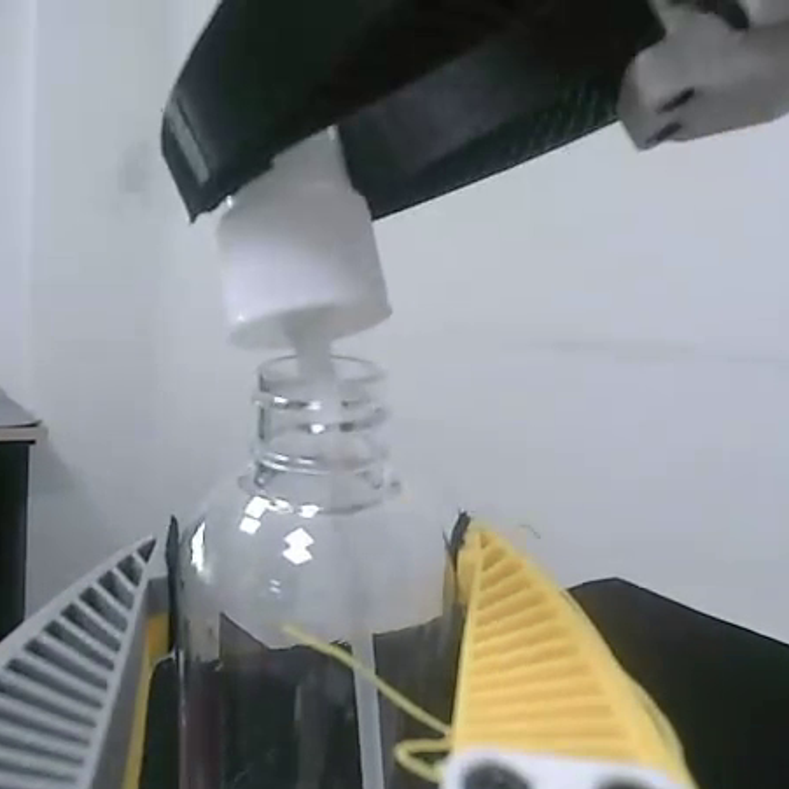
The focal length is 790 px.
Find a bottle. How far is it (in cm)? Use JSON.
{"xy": [312, 543], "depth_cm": 11.3}
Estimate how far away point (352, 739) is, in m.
0.111
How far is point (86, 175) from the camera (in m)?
1.660
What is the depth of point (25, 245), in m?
1.736
